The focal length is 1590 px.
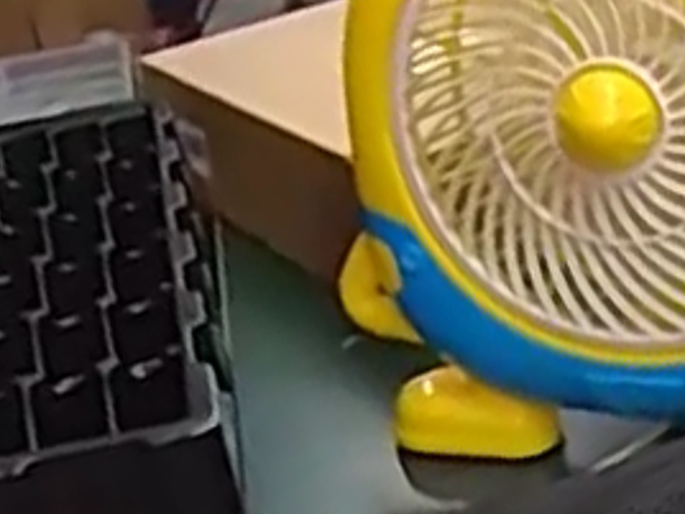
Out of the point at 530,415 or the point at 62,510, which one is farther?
the point at 530,415

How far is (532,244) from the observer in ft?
2.10

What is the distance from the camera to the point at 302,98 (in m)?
1.11

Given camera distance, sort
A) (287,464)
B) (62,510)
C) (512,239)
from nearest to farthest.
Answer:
(62,510)
(512,239)
(287,464)

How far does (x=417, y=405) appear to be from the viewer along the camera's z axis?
0.68m

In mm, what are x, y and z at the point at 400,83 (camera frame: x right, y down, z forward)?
(23, -69, 627)

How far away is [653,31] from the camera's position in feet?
1.90

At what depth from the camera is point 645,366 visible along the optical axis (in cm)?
60.9

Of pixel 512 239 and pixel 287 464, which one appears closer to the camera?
pixel 512 239

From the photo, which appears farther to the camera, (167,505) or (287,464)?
(287,464)

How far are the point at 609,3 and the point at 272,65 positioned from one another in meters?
0.53

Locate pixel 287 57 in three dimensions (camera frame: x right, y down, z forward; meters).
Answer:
(-0.037, -0.135, 1.079)

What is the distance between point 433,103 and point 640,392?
0.456ft

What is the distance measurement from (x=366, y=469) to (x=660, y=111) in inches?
10.99

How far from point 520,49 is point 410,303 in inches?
4.76

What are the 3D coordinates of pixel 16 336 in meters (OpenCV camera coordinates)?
(-0.143, 0.035, 0.721)

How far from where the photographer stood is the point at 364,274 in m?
0.68

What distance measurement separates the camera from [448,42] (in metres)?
0.62

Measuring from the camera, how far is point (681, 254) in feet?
1.97

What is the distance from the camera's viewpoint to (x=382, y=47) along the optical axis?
2.111 ft

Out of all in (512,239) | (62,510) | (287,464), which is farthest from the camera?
(287,464)

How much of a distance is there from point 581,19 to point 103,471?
236 millimetres

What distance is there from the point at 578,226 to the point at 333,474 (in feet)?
0.76
